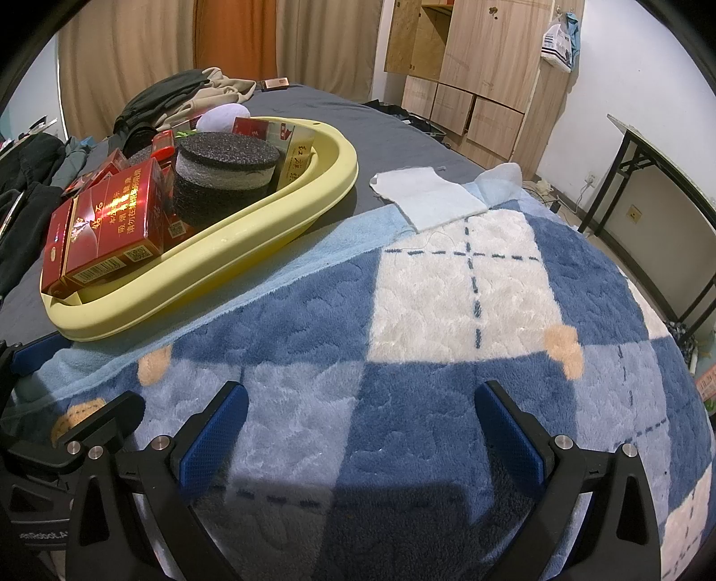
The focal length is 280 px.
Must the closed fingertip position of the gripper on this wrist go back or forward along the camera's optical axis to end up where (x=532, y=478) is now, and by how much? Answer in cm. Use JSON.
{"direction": "back", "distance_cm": 6.7}

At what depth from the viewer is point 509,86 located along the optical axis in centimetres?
109.2

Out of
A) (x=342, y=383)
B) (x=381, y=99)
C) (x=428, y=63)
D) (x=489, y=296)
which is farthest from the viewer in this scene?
(x=381, y=99)

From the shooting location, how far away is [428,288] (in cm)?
22.4

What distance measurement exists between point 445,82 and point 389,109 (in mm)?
450

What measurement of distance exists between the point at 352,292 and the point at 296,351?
0.063 metres

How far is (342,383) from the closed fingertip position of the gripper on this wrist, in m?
0.050

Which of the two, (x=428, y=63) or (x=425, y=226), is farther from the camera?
(x=428, y=63)

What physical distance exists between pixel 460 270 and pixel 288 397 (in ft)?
0.570

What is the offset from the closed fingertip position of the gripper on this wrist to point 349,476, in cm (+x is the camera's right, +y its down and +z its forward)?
(-0.5, 6.1, 0.9)

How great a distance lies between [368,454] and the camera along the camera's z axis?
0.147 m

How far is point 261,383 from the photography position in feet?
0.549

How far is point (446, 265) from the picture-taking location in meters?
0.241

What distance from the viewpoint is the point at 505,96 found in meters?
1.154

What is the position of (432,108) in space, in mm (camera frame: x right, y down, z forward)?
(536, -1368, 1612)

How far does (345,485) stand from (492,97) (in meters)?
1.903

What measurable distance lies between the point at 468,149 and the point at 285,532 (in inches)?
80.00

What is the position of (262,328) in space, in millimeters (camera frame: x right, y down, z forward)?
(-64, 18, 186)

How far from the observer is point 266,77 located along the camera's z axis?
3.692ft

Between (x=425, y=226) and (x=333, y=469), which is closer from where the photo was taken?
(x=333, y=469)

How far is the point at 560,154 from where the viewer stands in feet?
4.496

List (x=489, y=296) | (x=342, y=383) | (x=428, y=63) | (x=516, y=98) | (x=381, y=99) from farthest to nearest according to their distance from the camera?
(x=381, y=99) → (x=428, y=63) → (x=516, y=98) → (x=489, y=296) → (x=342, y=383)

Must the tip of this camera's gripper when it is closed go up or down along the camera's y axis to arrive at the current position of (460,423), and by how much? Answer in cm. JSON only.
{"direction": "down", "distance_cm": 3.9}

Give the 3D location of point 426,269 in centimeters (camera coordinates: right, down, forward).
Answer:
(5.9, -2.9, 23.7)

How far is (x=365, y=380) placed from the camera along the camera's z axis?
17.7cm

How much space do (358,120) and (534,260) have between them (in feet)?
1.367

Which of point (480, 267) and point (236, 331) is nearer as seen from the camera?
point (236, 331)
